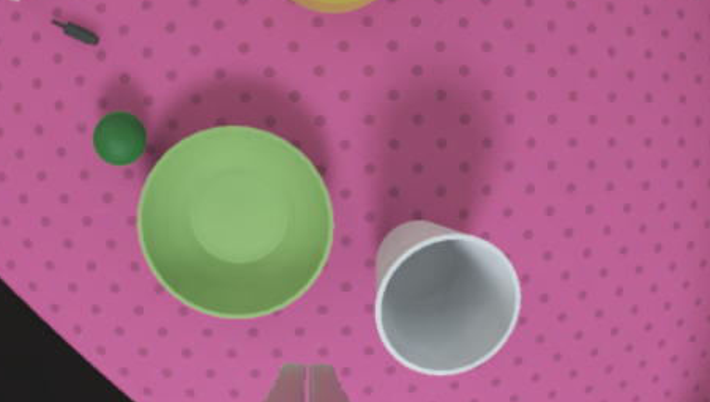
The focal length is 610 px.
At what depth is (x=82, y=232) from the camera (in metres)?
0.439

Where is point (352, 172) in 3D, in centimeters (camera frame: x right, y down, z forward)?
(-0.2, -2.1, 45.1)

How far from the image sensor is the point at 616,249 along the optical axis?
0.483 meters

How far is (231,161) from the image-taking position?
1.423ft

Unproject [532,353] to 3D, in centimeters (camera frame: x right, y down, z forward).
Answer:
(15.0, 12.8, 49.1)

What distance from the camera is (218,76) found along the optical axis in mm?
430

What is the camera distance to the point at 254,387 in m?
0.473

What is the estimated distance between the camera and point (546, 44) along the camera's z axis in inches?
17.66

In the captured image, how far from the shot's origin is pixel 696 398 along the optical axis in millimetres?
520

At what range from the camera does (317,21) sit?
16.93 inches
